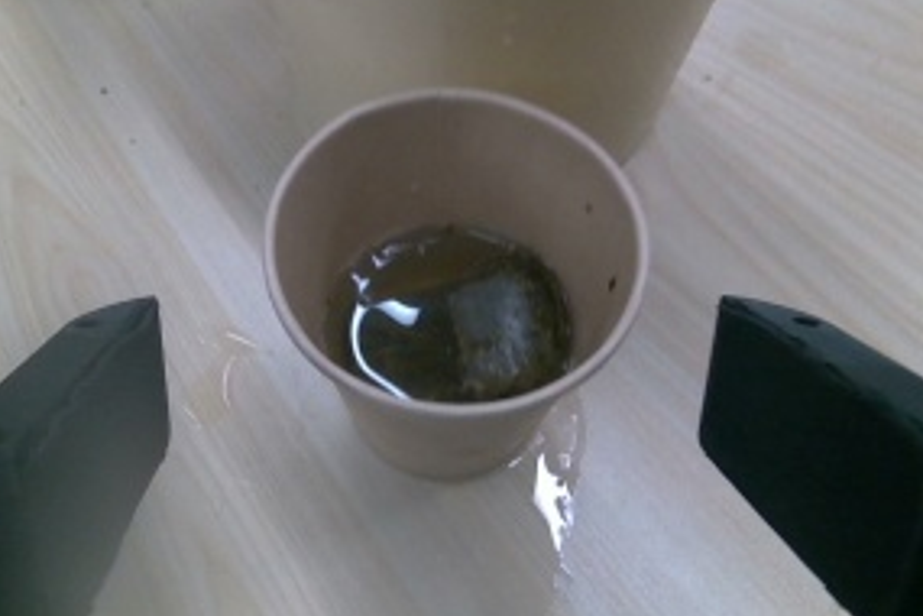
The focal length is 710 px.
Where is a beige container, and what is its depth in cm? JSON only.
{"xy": [535, 1], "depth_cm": 15.9}
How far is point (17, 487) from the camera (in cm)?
6.3
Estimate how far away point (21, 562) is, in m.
0.065
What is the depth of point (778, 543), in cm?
17.9
